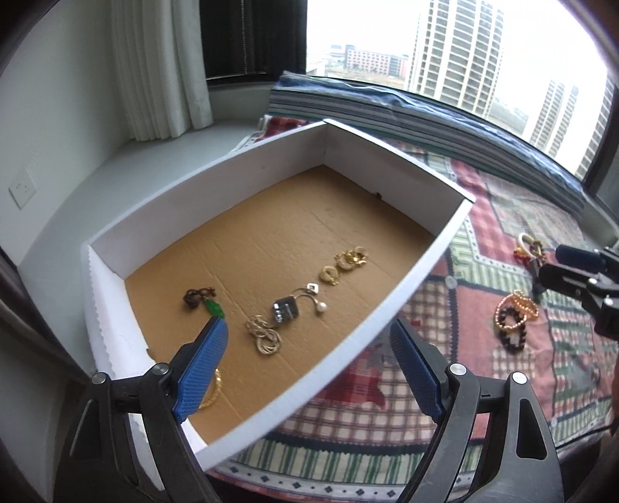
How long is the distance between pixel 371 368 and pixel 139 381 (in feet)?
0.793

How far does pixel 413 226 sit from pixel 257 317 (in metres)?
0.292

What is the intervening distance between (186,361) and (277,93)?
2.365 feet

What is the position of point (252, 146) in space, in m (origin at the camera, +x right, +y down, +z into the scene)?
(-0.088, -0.175, 0.347)

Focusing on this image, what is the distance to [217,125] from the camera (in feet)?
2.195

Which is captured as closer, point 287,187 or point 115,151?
point 287,187

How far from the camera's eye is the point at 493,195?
0.460 m

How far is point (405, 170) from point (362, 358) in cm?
29.2

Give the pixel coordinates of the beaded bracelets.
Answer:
(515,319)

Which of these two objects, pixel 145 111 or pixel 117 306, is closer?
pixel 117 306

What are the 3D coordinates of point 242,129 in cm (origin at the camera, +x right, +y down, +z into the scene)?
(-19.6, -38.5, 63.5)

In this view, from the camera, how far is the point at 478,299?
29.8cm

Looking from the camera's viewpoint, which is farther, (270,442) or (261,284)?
(261,284)

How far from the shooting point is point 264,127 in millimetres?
578

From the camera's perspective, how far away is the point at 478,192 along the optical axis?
0.468 meters

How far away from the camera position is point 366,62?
0.568m

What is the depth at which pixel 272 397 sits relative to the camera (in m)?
0.223

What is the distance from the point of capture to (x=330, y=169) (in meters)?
0.475
